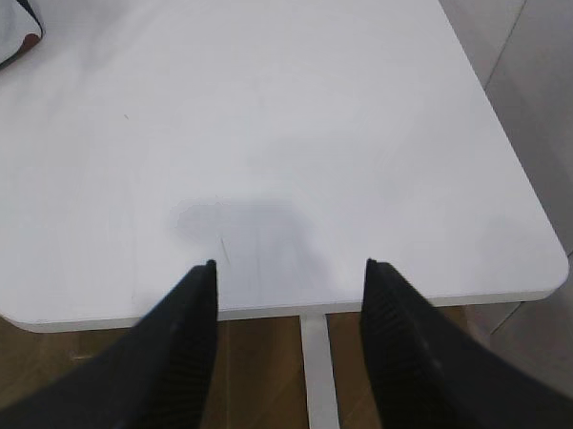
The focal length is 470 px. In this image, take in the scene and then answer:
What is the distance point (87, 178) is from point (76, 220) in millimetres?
42

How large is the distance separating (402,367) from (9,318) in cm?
31.2

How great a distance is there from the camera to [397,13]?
0.554 m

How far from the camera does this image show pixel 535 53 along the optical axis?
2.077 ft

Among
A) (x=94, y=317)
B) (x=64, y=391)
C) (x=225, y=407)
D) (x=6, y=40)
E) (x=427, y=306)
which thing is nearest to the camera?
(x=64, y=391)

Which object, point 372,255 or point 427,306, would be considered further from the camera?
point 372,255

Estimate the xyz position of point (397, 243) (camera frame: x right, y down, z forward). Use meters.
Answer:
(0.086, 0.023, 0.365)

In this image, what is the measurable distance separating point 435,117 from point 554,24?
283 millimetres

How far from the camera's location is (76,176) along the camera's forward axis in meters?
0.391

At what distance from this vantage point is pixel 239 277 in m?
0.343

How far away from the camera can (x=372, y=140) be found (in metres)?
0.430

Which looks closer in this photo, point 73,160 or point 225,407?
point 73,160

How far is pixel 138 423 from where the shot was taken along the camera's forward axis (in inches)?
2.49

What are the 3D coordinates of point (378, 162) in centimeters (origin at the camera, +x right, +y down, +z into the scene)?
(8.2, -4.6, 41.5)

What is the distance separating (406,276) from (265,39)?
31.6 cm

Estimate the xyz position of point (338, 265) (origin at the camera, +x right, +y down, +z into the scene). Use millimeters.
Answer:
(39, 38, 352)

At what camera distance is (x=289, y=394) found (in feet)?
3.587

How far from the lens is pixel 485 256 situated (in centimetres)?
35.9

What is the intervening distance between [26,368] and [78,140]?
0.926 metres

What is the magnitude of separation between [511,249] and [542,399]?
330 millimetres

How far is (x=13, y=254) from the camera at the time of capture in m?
0.347

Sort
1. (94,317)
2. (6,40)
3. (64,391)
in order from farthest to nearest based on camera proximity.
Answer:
(6,40), (94,317), (64,391)

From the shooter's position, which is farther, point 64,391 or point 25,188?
point 25,188
